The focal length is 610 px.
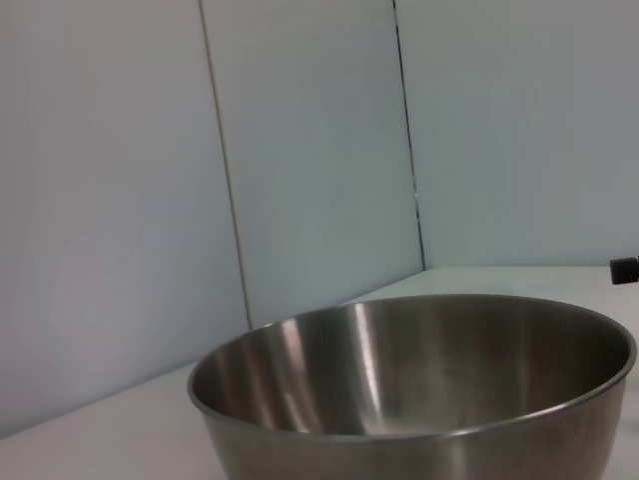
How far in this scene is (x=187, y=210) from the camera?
2.121 feet

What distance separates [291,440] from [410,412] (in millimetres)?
185

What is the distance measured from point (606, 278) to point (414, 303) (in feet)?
1.45

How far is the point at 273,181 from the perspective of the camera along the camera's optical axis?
29.04 inches

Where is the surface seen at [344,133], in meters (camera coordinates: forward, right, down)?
(0.836, 0.044, -0.150)

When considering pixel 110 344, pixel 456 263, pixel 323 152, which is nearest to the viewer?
pixel 110 344

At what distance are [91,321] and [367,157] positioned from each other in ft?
1.51

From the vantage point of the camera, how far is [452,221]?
940mm

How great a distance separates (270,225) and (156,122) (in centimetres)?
18.7

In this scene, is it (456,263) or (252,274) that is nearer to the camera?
(252,274)

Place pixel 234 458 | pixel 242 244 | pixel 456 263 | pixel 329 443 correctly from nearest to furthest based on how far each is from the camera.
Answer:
pixel 329 443 → pixel 234 458 → pixel 242 244 → pixel 456 263

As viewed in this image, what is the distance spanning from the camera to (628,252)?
78.9 cm

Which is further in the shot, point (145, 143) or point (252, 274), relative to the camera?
point (252, 274)

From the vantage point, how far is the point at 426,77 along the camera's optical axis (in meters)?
0.92

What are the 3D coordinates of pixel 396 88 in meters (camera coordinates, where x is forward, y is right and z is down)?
(0.925, 0.127, -0.234)

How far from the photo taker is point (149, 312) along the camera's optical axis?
0.62 metres

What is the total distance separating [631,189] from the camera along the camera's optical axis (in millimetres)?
772

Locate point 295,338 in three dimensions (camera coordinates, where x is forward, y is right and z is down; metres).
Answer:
(0.404, -0.012, 0.064)

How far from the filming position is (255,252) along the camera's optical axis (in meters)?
0.72

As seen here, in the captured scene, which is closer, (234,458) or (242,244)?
(234,458)

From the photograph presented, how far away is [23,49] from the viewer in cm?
52.6

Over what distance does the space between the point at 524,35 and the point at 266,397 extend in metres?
0.66

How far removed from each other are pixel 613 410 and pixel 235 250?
489 mm
